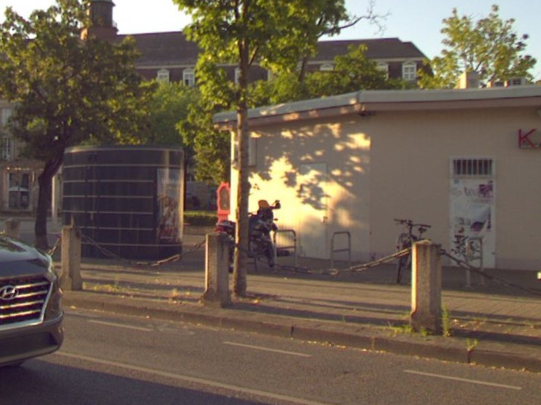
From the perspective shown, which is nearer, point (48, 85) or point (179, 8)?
point (179, 8)

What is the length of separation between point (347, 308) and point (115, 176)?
834cm

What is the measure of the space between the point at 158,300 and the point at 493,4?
28.2 metres

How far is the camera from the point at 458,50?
116 ft

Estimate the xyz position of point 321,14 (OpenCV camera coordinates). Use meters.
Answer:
(0.77, -2.91, 12.59)

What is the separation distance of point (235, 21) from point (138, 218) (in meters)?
7.82

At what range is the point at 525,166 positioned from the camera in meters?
18.7

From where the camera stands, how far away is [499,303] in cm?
1226

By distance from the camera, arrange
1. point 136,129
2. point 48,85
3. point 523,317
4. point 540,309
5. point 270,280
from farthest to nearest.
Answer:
1. point 136,129
2. point 48,85
3. point 270,280
4. point 540,309
5. point 523,317

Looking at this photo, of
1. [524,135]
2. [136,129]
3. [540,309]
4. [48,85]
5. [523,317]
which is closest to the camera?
[523,317]

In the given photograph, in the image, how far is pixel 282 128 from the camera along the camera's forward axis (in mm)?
21572

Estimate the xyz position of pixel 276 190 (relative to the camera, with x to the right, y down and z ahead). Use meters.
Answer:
(0.12, -0.32, 21.67)

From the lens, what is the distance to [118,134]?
2427 cm

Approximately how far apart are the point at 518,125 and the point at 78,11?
12348 millimetres

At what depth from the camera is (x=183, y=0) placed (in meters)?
11.0

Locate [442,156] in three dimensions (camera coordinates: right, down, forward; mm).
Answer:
(3861, -1061, 19107)

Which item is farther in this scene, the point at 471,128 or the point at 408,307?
the point at 471,128

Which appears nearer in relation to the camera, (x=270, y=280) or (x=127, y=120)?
(x=270, y=280)

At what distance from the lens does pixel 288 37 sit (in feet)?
38.7

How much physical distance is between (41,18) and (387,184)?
35.6 ft

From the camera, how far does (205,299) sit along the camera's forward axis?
11414 mm

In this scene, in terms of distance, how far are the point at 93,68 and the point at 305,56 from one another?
12621 mm

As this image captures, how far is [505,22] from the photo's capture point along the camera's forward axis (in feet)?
115
